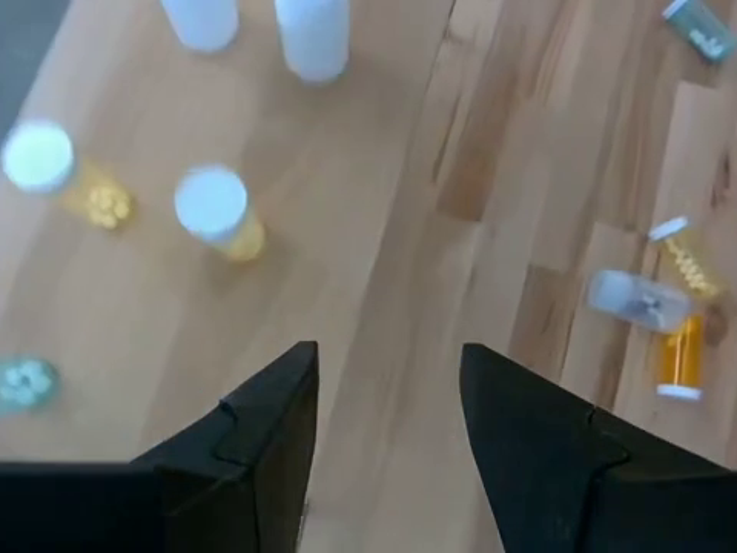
1. Dragging a cursor across the photo from the left edge to the right edge, which would it pass first, the white bottle near <324, 31> or the yellow bottle near <45, 169>?
the yellow bottle
2. If the image is revealed gradually from the bottom up, which of the yellow bottle near <45, 169> or the white bottle near <324, 31> appears last?
the white bottle
3. After rotating the image a quarter turn to the left, would the yellow bottle near <45, 169> sit below or above the white bottle near <324, 31>?
below
